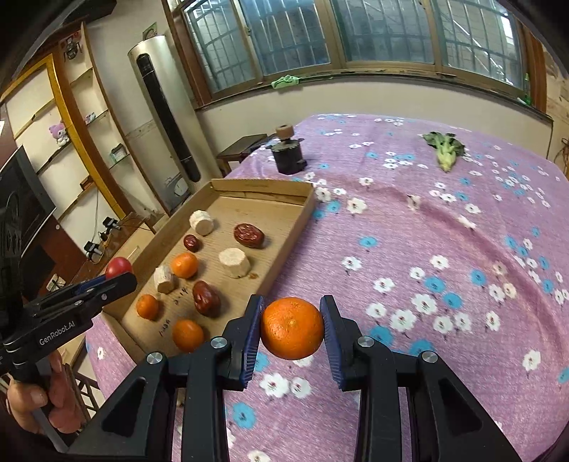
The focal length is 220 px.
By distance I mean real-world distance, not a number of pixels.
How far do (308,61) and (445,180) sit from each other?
149.5 cm

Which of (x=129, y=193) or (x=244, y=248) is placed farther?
(x=129, y=193)

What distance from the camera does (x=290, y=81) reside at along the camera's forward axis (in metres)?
1.12

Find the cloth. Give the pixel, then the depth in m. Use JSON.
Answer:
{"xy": [444, 248], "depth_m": 0.208}

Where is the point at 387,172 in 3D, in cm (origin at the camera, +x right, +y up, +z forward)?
(17.1, 12.8, 34.3)

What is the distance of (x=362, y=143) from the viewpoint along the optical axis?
44.5cm

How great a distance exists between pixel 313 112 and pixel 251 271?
1374mm

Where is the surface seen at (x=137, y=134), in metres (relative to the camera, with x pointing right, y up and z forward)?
(-1.385, 1.005, 1.436)

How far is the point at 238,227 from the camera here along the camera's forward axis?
0.921 feet

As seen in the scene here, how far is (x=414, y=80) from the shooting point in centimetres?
78.5

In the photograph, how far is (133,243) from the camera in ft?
4.63

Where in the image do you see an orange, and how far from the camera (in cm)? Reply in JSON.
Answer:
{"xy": [292, 327], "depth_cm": 9.8}

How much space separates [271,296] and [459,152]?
0.47 meters

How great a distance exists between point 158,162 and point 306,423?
7.332 feet

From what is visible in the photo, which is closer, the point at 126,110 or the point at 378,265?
the point at 378,265

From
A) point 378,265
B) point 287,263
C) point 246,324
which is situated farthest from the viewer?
point 287,263

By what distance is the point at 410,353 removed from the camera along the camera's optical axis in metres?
0.15

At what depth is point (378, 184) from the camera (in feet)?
0.96

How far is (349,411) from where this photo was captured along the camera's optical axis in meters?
0.13
